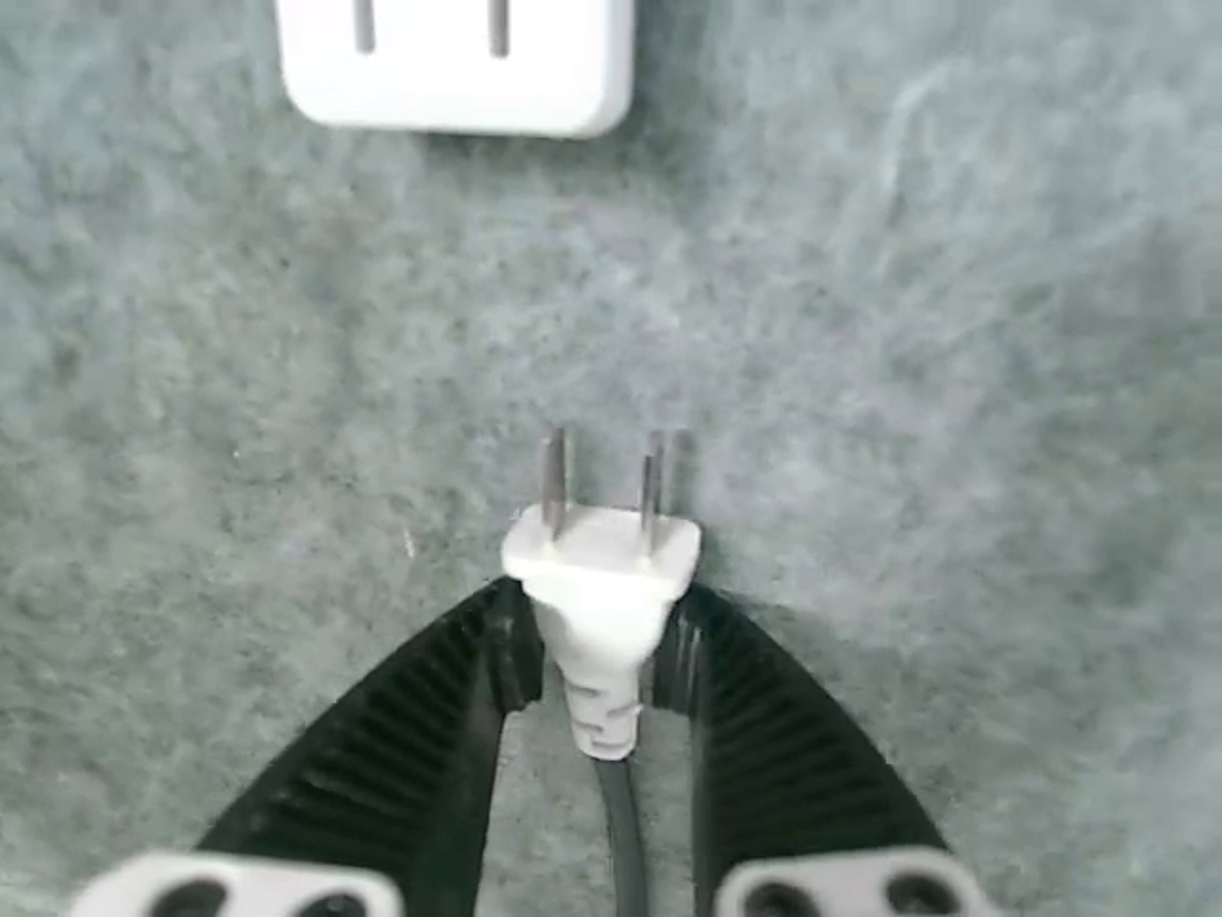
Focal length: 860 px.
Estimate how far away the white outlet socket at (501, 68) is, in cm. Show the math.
Real size ≈ 3.1 cm
Edge pixels: (281, 68), (632, 68)
Apparent size = 632 - 281 = 351 px
Distance from the camera = focal length × real size / apparent size = 860 × 3.1 / 351 = 7.6 cm
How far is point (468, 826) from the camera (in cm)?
9.1
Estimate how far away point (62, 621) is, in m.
0.14
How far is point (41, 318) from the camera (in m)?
0.11
